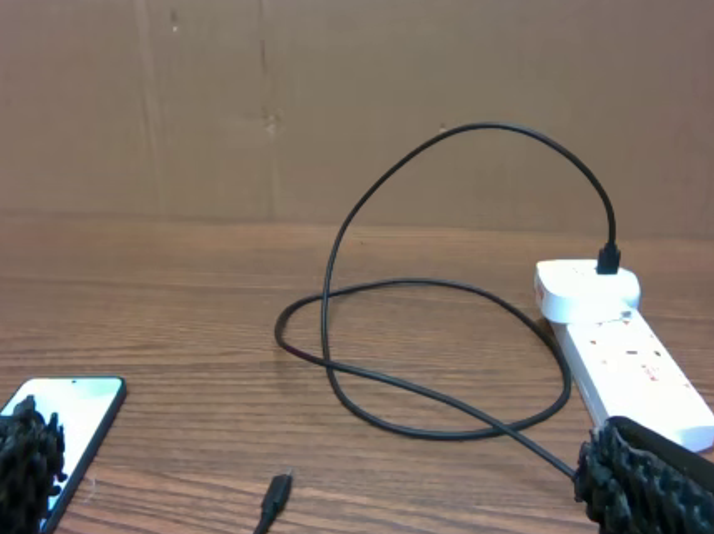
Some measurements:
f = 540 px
You're trying to reach the socket at (621, 355). Move left or right? Format: JSON
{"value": "right"}
Along the approach direction, how far is the phone at (74, 418) past the fingertips? Give it in inches. Format: JSON
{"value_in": 7.7}
Give the horizontal offset in the image from the fingertips to the phone at (74, 418). Give it in inches. Format: JSON Use signs: + is left.
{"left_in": 6.7}
How far away does the socket at (621, 355) sit from the point where this was shot? Give it in inches. Format: JSON
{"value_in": 14.0}
